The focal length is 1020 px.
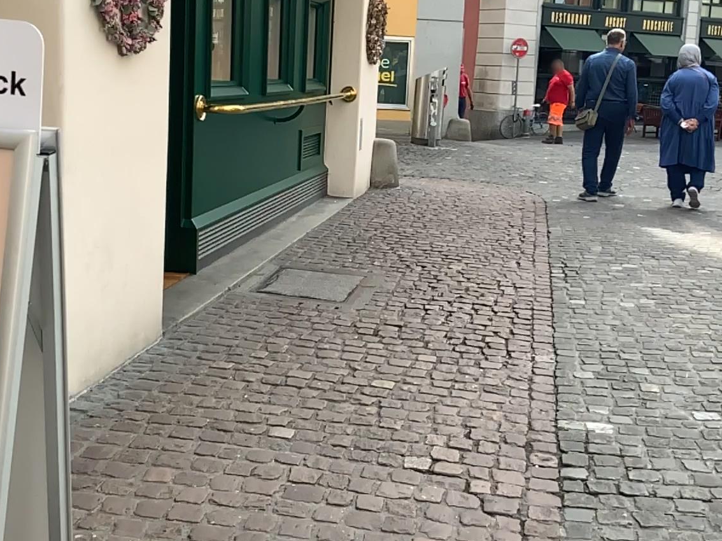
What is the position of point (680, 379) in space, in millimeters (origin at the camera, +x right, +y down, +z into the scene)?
(1369, 462, 4387)

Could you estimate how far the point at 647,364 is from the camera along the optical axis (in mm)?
4593

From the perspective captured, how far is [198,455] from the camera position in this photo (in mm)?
3361

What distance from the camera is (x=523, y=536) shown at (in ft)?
9.76

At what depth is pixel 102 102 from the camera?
12.1 feet

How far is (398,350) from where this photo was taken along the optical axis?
467cm

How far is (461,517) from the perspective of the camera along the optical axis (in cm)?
307

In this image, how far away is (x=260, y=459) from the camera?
3.36m

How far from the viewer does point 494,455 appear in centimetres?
354

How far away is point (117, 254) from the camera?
394 cm

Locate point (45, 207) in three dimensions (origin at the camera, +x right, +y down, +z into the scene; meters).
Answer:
(-0.54, -0.11, 1.74)

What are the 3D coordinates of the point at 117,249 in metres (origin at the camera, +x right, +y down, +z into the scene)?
(-0.94, -0.08, 3.94)

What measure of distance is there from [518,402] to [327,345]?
3.32 ft
